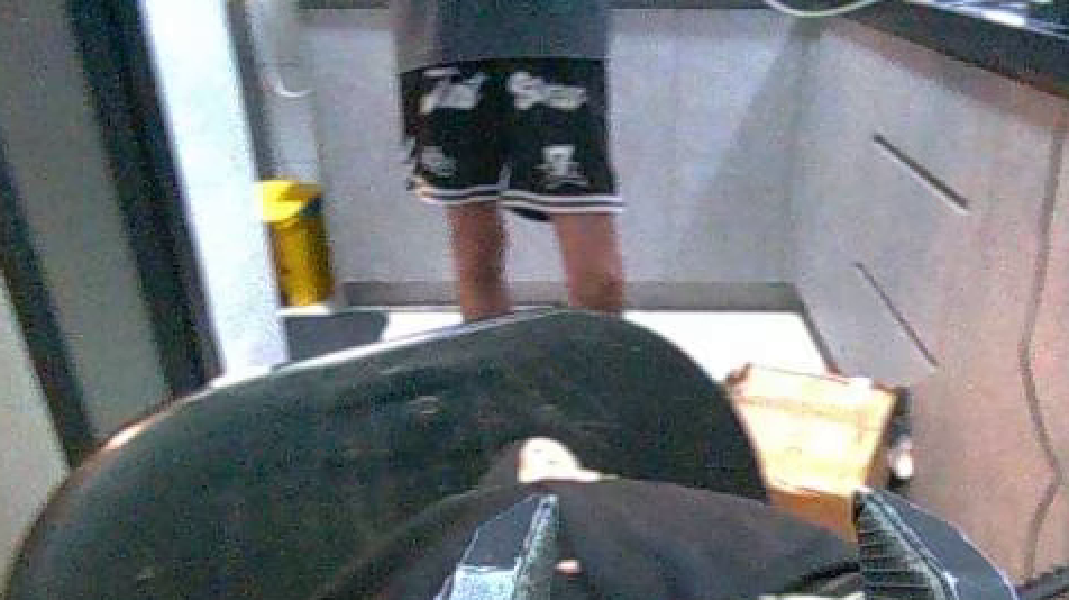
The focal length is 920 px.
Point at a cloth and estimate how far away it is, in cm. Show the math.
Location: (499, 131)
Edges: (407, 146), (606, 133)
Apparent span = sqrt((606 - 407)**2 + (146 - 133)**2) = 199 px
Real span ~ 25.6 cm
Distance = focal length * real span / apparent span = 920 * 25.6 / 199 = 118.4 cm
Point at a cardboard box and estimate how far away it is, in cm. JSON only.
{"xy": [814, 425], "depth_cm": 126.2}
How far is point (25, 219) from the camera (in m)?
0.73
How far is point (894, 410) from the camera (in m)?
1.29
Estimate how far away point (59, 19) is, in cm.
79.9
